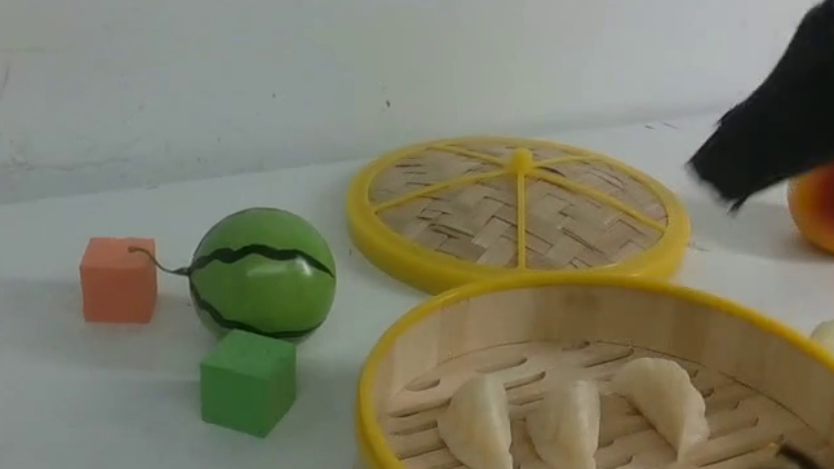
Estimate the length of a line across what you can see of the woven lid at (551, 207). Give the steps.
Physical size ≈ 20.4 cm
Edges: (348, 220), (677, 200)
Size in the image = √((677 − 348)² + (220 − 200)²) = 330 px
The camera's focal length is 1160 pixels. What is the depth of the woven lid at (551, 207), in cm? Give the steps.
Depth = focal length × physical size / size in the image = 1160 × 20.4 / 330 = 71.7 cm
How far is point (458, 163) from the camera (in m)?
0.75
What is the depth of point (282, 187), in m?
0.78
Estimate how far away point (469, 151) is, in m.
0.75
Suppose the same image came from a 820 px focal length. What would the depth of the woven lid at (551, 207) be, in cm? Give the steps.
Depth = focal length × physical size / size in the image = 820 × 20.4 / 330 = 50.7 cm
